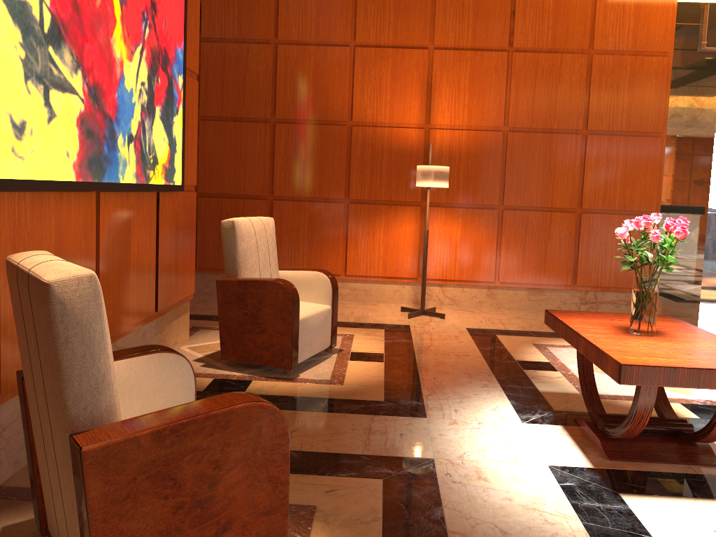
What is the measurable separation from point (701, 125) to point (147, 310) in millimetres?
5638

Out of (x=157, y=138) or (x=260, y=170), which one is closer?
(x=157, y=138)

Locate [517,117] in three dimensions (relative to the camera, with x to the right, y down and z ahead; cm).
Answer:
(163, -129, 633)

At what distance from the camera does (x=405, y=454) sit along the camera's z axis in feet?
9.21

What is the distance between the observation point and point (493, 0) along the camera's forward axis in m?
6.25

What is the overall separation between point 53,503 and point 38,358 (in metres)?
0.49

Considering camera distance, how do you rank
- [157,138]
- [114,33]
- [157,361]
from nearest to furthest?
[157,361], [114,33], [157,138]

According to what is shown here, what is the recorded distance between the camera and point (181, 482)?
1563mm

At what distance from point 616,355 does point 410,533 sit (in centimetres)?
114

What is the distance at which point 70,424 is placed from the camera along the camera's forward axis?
1.49 meters

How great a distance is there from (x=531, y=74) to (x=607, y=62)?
0.76 m

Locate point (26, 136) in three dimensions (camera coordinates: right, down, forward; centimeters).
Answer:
(-122, -39, 228)

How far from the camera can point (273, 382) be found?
375 centimetres

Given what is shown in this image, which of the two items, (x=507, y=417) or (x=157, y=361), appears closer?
(x=157, y=361)

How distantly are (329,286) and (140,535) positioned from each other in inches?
117

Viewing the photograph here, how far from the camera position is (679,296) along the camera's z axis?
6.44 m

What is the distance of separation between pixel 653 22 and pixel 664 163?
1.42 meters

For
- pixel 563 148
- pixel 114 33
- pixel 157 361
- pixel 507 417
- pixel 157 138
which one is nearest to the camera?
pixel 157 361

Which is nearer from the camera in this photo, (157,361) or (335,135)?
(157,361)

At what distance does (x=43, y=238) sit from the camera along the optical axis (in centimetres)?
254

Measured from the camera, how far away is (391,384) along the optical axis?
3820 mm

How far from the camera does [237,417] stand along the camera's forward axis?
165 cm

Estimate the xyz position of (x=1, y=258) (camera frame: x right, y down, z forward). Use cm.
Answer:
(-130, 5, 226)
